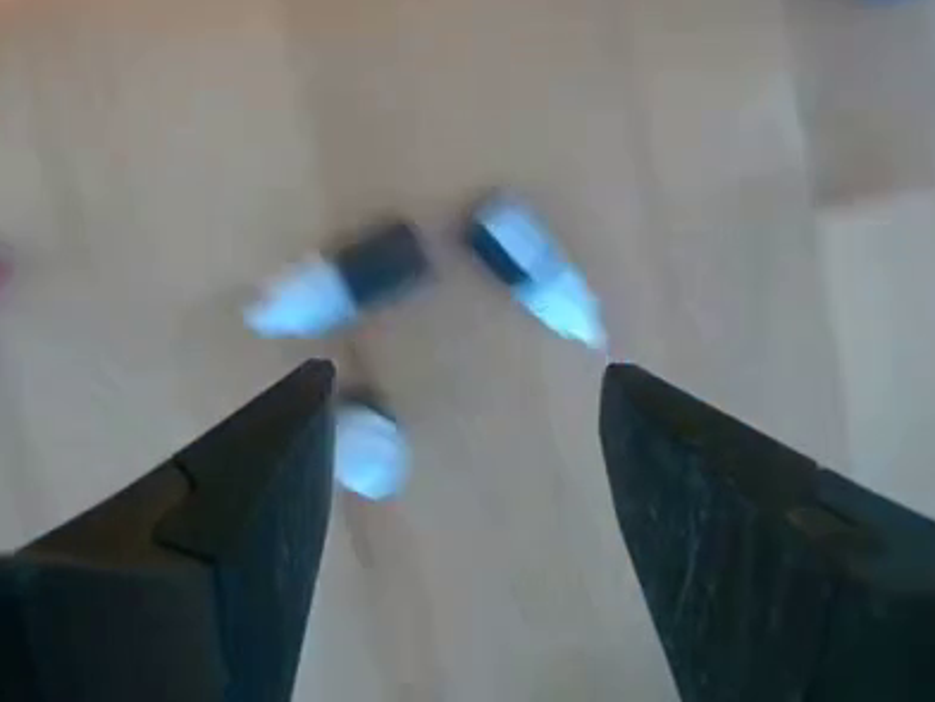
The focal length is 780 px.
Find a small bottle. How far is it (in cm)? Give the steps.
Pixel: (351, 280)
Edge pixels: (251, 328), (421, 246)
Span in pixels = sqrt((421 - 251)^2 + (328 - 246)^2) = 189 px
Actual span: about 4.9 cm
Depth = focal length * actual span / span in pixels = 780 * 4.9 / 189 = 20.2 cm
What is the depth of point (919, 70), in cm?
22.7
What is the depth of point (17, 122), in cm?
20.0
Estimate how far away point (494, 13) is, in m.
0.211
